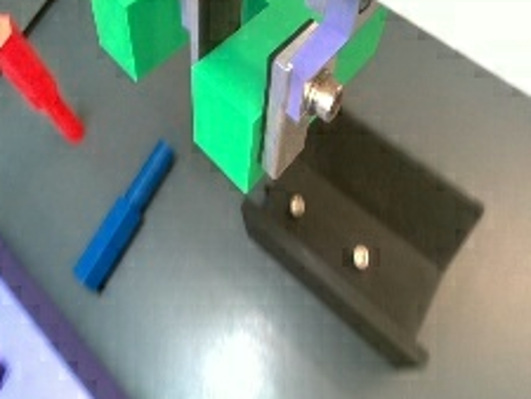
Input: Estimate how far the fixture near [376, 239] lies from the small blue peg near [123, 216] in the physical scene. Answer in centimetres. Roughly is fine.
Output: 18 cm
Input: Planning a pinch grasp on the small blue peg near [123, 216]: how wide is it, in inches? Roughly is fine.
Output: 1 in
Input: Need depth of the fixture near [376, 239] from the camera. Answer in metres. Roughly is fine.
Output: 0.25 m
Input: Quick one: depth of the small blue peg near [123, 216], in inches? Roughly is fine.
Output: 11 in
